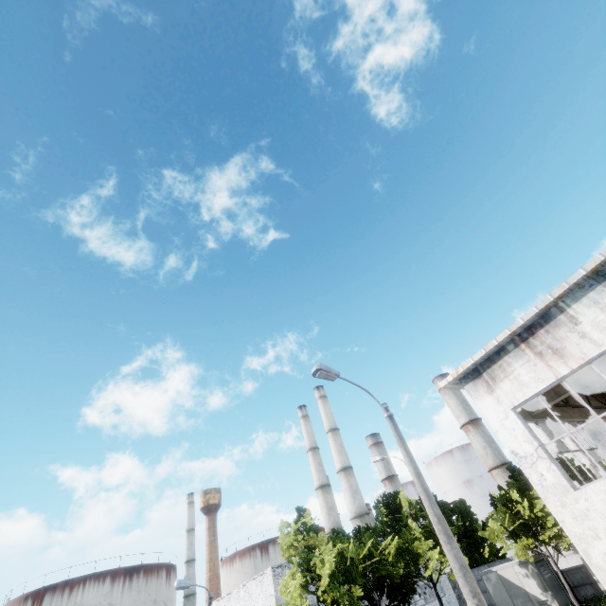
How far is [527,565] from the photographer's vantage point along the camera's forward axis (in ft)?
80.6

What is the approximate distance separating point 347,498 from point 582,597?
26.6m

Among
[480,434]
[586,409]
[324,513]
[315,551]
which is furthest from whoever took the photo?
[480,434]

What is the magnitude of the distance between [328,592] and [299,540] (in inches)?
127

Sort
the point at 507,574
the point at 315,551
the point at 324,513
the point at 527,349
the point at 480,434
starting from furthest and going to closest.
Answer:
the point at 480,434 > the point at 324,513 > the point at 507,574 > the point at 315,551 > the point at 527,349

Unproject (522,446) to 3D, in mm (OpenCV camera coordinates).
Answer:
(7427, 4860, 10266)

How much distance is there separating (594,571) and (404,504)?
727 inches

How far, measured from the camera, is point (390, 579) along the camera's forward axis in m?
20.1

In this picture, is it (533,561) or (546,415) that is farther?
(533,561)

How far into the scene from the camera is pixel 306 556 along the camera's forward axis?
19.1 metres

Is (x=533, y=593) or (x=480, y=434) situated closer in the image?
(x=533, y=593)

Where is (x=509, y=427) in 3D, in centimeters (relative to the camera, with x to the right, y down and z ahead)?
(729, 439, 1068)

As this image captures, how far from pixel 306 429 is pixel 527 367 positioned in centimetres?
5176

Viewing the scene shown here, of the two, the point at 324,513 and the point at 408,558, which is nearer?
the point at 408,558

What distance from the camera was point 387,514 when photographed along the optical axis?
24.1m

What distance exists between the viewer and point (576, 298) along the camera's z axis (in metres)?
9.78

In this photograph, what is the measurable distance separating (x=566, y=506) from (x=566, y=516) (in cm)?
28

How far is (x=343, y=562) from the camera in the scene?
66.8 feet

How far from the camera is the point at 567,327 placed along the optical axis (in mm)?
9828

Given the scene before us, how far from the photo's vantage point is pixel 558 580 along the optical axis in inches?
953

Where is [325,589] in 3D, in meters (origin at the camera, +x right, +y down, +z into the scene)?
(1.42, 18.30, 19.36)

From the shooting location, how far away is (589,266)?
9305 mm

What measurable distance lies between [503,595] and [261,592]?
20302mm
